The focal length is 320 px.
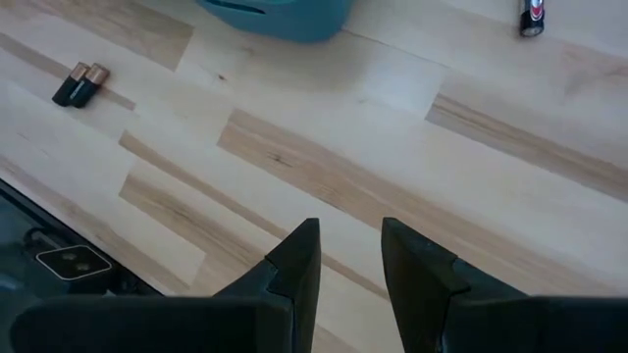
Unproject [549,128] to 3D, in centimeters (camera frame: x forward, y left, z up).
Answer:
(21.8, -16.0, 3.5)

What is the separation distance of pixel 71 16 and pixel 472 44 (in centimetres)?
40.0

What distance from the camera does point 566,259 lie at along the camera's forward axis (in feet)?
0.69

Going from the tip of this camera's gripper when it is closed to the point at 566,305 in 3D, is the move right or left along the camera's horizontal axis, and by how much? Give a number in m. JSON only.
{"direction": "right", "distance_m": 0.017}

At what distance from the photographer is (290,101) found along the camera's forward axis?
10.55 inches

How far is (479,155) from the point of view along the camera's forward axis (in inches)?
8.99

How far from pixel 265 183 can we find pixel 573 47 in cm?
24.5

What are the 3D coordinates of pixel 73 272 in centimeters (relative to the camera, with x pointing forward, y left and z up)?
(25.8, 19.9, -7.5)

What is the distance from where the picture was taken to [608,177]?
20.8 centimetres

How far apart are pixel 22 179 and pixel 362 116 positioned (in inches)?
14.38

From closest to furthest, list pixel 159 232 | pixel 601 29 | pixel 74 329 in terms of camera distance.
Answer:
pixel 74 329
pixel 601 29
pixel 159 232

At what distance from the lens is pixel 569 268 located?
20.9cm

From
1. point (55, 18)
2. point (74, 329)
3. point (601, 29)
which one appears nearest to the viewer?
point (74, 329)

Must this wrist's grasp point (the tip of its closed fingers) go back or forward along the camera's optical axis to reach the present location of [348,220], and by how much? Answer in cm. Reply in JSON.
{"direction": "forward", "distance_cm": 13.9}

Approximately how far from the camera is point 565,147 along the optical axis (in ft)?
0.71

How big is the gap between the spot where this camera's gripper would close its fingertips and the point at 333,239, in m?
0.14

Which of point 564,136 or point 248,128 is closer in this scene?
point 564,136

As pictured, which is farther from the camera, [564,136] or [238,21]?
[238,21]

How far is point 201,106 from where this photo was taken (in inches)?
11.40

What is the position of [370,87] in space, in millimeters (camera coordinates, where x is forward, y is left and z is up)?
(252, -42, 73)

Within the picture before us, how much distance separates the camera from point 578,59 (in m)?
0.22

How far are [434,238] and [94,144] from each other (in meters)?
0.33

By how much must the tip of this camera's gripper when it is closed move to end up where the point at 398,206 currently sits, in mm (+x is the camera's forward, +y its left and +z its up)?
(131, -50, -1)

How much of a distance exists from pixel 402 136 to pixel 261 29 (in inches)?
5.56

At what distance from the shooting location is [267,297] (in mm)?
59

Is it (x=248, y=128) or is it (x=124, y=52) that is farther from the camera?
(x=124, y=52)

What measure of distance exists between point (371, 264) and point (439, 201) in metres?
0.07
